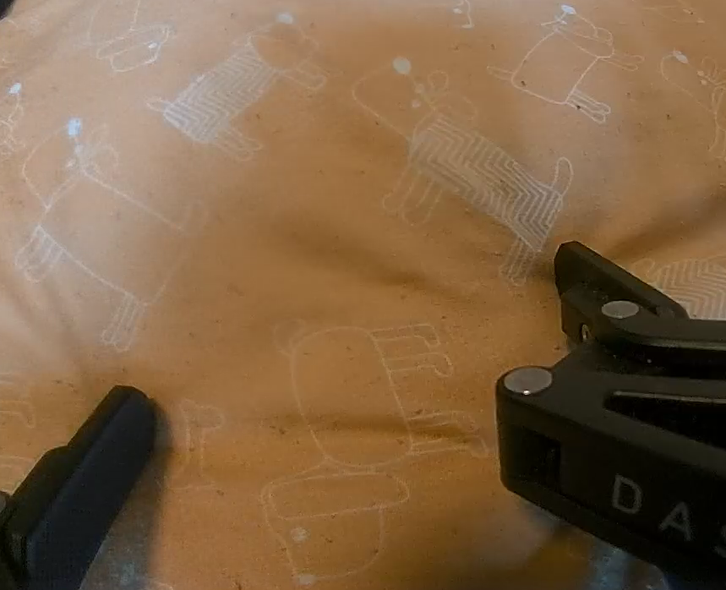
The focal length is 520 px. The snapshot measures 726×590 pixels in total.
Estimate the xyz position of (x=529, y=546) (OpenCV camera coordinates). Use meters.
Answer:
(0.033, 0.052, 0.093)

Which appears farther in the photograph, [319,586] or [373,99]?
[373,99]

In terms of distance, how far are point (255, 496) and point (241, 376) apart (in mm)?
26

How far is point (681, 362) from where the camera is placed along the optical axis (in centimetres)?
6.8

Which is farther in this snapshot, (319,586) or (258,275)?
(258,275)

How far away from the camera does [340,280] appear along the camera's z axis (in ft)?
0.386

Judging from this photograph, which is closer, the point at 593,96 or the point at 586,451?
the point at 586,451

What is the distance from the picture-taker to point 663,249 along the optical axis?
0.114 metres

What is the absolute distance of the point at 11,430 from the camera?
0.346 feet

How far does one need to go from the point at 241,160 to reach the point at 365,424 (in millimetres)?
71

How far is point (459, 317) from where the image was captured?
0.113 m

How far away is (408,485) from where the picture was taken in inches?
3.96

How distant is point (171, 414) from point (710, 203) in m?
0.144

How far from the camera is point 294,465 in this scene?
0.339 feet

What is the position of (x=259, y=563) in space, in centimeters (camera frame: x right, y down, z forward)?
(-2.1, 5.5, 9.4)

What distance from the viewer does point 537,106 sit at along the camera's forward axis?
0.417 ft

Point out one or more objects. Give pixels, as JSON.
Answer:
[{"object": "orange bedspread", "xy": [344, 38]}]

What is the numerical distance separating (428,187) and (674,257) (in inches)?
2.55
